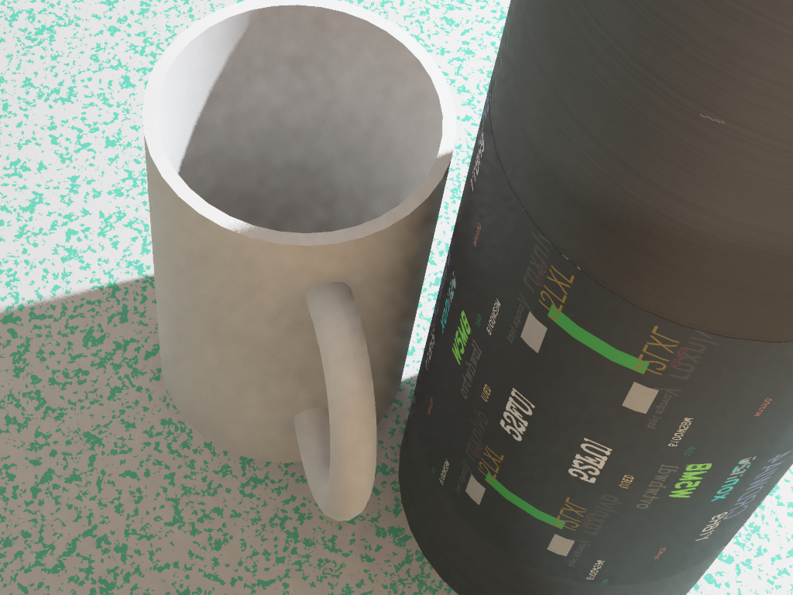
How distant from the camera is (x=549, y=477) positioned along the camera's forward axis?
11.75 inches

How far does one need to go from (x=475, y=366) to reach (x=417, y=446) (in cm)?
6.5

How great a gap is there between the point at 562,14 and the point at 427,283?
213 mm

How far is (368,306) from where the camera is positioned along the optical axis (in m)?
0.327

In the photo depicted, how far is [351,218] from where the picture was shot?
1.292 ft

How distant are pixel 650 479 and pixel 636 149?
95 millimetres

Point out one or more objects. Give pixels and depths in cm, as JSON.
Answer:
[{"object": "mug", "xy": [299, 162], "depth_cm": 38.0}]

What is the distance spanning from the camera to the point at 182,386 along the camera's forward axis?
14.78 inches

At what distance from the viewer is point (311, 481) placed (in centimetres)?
35.3

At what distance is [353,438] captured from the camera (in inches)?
12.01

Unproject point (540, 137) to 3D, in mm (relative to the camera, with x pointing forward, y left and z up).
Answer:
(232, -23, 25)

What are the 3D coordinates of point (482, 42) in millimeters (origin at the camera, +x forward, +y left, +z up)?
(468, -27, 81)

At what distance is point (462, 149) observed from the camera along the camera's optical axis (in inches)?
17.55

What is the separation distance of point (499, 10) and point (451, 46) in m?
0.023

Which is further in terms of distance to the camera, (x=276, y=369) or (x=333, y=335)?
(x=276, y=369)

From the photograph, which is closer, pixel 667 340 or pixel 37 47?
pixel 667 340

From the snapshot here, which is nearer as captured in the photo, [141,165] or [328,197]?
[328,197]

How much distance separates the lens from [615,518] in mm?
303
